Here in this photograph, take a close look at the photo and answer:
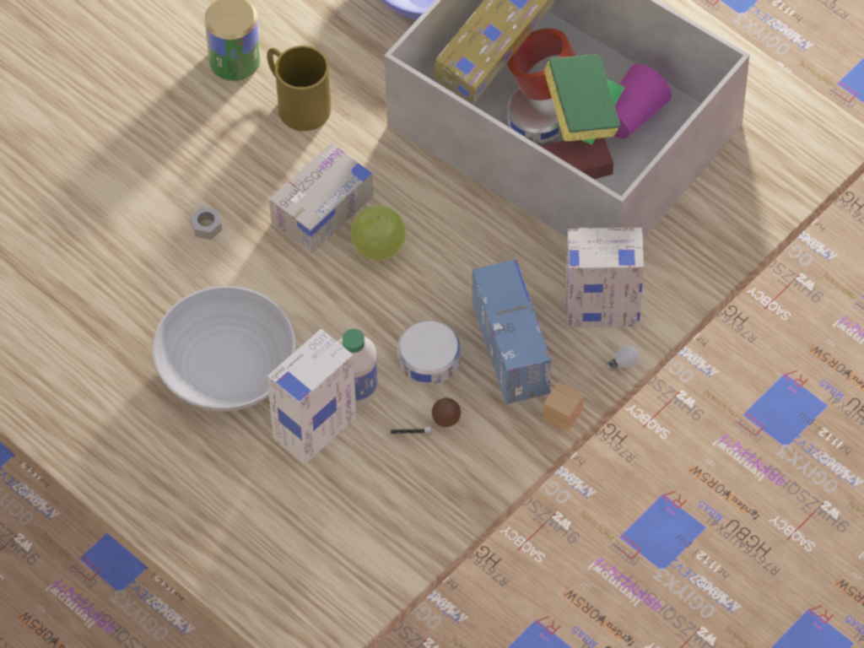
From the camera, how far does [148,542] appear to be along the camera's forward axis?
4.90 meters

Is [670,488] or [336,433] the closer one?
[336,433]

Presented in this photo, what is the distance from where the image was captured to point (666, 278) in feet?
16.76

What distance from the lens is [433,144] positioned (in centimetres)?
519.8

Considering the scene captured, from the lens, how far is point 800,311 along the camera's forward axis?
237.56 inches

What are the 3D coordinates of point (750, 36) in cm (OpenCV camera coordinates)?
(54.0, -48.7, 631.8)

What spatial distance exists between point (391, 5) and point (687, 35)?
1.413 feet

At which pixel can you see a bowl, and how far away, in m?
(222,347), 5.054 m

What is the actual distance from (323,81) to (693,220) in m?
0.55

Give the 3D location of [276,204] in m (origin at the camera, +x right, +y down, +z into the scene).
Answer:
(-0.213, -0.164, 5.107)

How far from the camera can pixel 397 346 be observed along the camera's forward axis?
5020mm

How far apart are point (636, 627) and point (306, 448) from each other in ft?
3.24

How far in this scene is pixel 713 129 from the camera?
5.14m

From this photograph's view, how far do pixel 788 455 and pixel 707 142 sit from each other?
2.945 feet

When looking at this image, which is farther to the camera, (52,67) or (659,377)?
(659,377)

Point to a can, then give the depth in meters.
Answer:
(429, 352), 5.011 meters

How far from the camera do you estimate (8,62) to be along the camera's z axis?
17.413ft

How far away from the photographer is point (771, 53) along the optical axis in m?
6.30

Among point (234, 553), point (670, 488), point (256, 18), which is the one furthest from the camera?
point (670, 488)
